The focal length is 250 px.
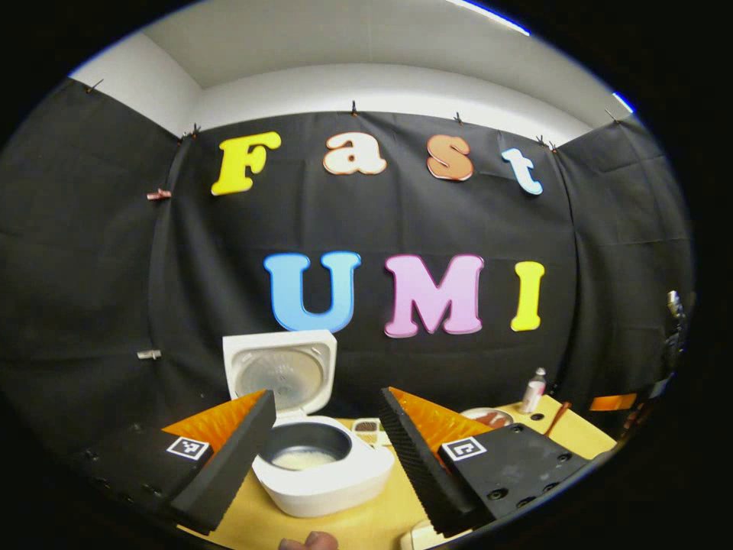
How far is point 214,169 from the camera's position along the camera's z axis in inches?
32.19

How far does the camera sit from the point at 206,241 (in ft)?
2.518

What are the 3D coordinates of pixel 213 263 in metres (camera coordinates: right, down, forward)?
(-0.556, -0.053, 0.766)

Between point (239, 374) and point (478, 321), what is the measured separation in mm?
731

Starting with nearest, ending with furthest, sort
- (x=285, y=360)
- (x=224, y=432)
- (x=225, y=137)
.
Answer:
(x=224, y=432) → (x=285, y=360) → (x=225, y=137)

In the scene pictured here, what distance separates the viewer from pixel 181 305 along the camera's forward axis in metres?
0.735

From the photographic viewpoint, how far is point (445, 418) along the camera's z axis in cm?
10.1

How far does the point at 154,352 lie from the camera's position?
2.058ft

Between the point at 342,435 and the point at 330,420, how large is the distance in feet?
0.238

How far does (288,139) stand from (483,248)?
0.910 metres

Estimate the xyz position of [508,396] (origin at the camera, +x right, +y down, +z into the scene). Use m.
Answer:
(0.578, 0.514, 0.722)

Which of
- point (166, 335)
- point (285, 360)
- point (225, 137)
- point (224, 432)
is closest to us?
point (224, 432)

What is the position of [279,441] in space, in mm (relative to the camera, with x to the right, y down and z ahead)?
(-176, 429, 406)

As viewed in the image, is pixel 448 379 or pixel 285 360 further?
pixel 448 379

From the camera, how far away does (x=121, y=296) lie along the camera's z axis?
1.733 feet

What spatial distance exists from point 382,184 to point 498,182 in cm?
47.0

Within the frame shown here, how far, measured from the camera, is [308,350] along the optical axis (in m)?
0.470

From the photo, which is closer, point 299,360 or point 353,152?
point 299,360

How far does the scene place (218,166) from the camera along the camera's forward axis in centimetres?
82.2

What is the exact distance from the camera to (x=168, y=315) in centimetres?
69.5

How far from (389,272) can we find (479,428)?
733 mm

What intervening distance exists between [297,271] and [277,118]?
0.838 m

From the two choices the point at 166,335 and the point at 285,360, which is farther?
the point at 166,335
